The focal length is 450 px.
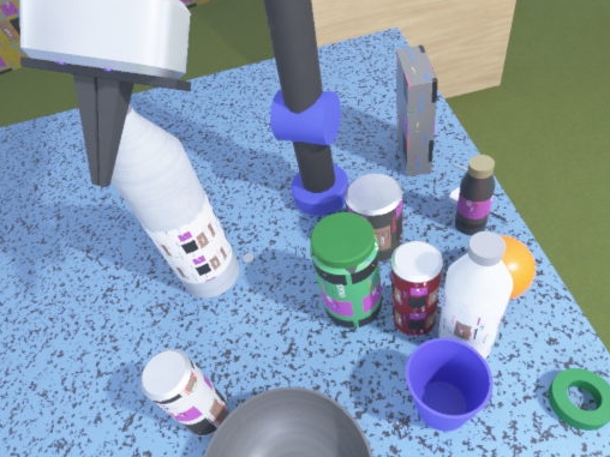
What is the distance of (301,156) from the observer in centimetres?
64.7

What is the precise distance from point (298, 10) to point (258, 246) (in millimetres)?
341

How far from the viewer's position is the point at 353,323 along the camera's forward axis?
0.564 meters

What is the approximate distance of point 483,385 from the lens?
44.6cm

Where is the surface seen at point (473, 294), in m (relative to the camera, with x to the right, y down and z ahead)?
(0.159, 0.062, 0.423)

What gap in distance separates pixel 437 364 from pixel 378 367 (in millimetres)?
78

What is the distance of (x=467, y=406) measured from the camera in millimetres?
490

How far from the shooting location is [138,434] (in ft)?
1.760

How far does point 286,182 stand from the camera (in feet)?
2.547

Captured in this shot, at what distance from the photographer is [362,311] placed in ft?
1.785

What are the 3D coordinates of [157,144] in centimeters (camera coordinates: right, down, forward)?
(-15.6, -8.9, 47.2)

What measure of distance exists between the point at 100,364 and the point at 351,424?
36.4 centimetres

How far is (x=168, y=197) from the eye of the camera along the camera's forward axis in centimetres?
49.6

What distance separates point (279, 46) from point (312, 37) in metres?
0.041

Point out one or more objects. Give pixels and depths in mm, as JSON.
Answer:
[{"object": "can", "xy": [184, 392], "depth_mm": 432}, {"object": "bottle", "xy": [476, 196], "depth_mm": 581}, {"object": "jar", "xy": [347, 269], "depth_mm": 479}]
